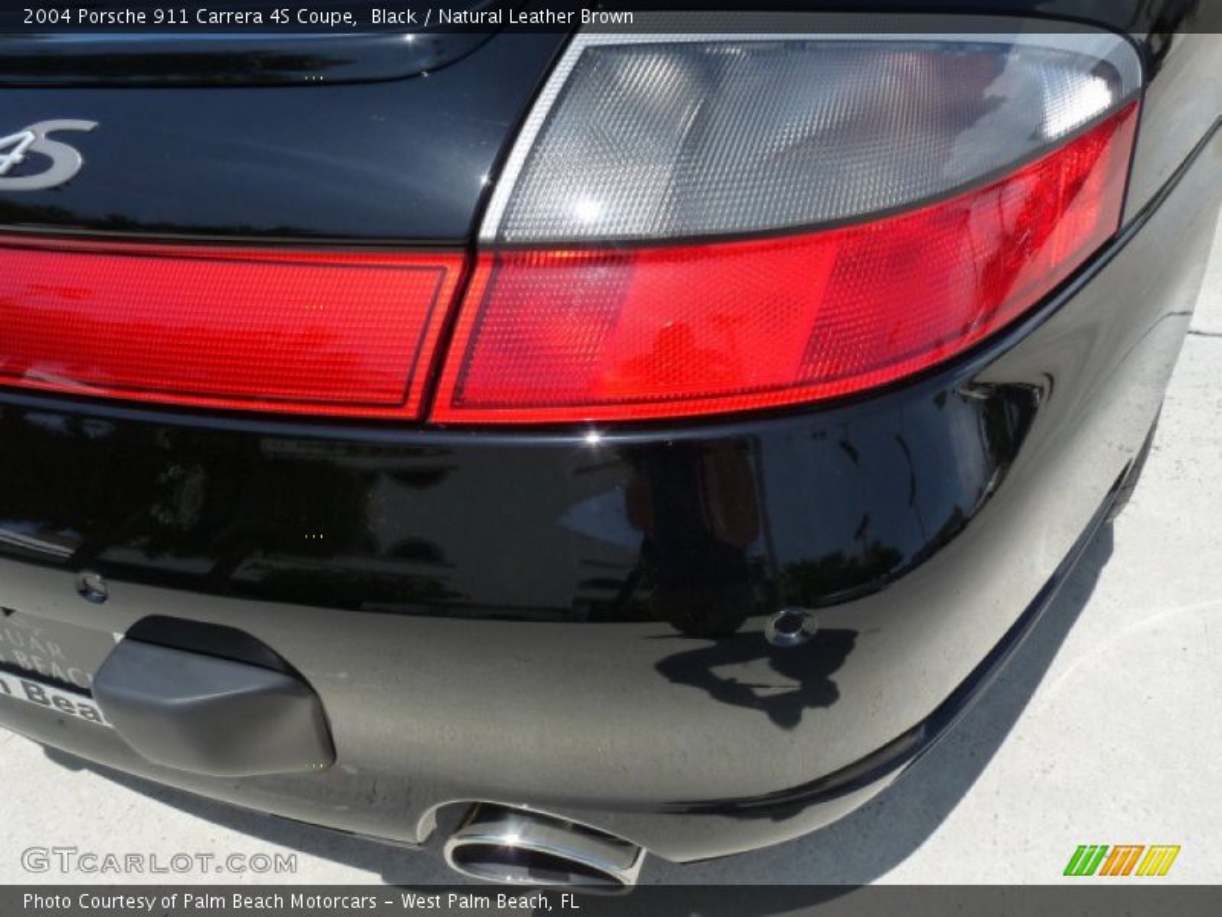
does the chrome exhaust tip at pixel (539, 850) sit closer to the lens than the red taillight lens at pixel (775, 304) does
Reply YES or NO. NO
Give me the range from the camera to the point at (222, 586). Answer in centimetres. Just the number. 98.2
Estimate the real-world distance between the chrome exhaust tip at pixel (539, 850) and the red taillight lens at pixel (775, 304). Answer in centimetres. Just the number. 42.3
